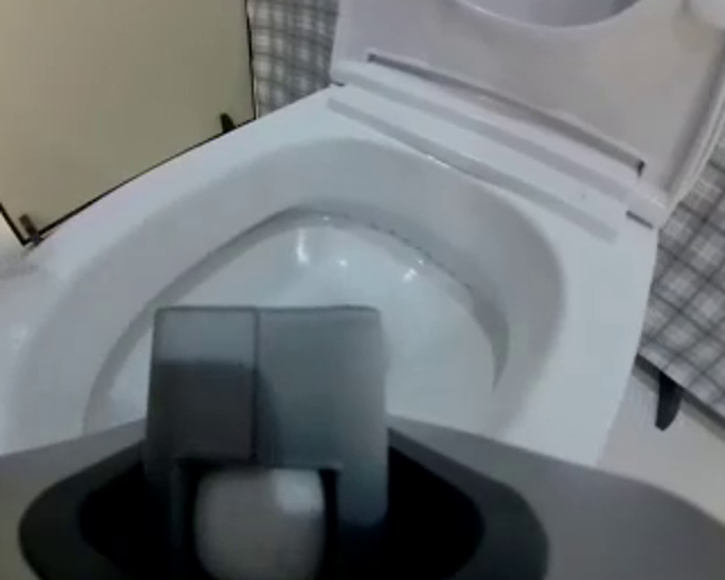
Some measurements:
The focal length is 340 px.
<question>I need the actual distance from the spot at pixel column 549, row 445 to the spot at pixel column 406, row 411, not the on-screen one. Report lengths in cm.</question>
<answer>About 23.3 cm.</answer>
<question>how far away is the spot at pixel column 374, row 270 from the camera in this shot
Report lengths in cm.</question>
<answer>41.3 cm from the camera.</answer>
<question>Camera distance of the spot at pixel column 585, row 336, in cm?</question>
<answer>Roughly 19.8 cm from the viewpoint.</answer>
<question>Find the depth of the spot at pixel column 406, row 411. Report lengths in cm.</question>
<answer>About 37.7 cm from the camera.</answer>
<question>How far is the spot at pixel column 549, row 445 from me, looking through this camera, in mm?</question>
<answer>It's 155 mm away.</answer>
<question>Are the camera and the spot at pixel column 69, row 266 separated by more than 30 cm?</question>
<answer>no</answer>
